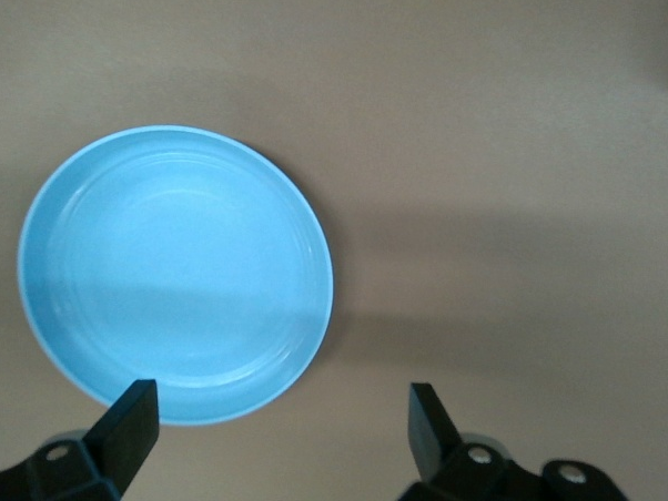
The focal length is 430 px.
fingertip line-up move for the blue plate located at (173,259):
3in to the left / 1in up.
lens-to-blue plate distance:
11in.
